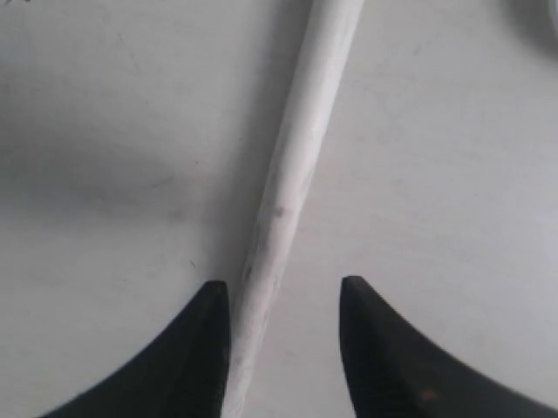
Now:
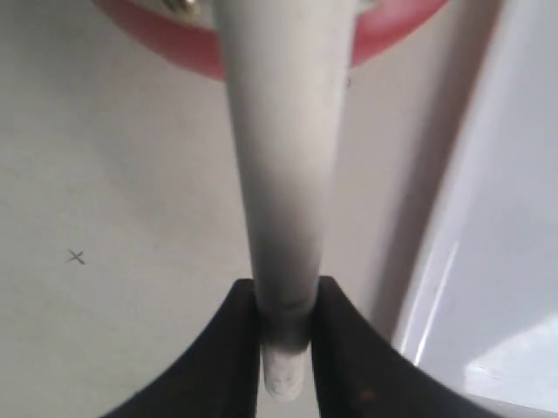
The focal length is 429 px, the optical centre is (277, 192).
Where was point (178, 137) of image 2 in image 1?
out of view
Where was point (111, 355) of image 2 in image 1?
[126, 142]
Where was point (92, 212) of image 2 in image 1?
out of view
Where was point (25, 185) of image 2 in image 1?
out of view
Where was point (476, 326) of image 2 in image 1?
out of view
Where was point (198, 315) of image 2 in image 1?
[225, 36]
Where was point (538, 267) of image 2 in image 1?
out of view
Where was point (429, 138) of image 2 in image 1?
out of view
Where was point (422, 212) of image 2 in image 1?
out of view
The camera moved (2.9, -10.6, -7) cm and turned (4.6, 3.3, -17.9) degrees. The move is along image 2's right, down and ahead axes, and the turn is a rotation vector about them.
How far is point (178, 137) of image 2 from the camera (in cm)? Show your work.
In image 1: out of view, so can't triangulate
Depth by eye ≈ 19.5 cm
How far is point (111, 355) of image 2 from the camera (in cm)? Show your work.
In image 1: (126, 142)
Lens distortion: small
With the camera's turn undone = (126, 142) rotated by (-4.6, -3.3, 17.9) degrees = (118, 127)
Parallax in y = 127 − 355 = -228 px
Pixels from centre = 127 − 192 = -65 px
Depth = (focal length × move down − pixels from centre × move ahead) / parallax = (429 × (-10.6) − (-65) × (-7)) / (-228) = (-4547.4 − 455) / (-228) = -5002.4 / (-228) = 21.9 cm
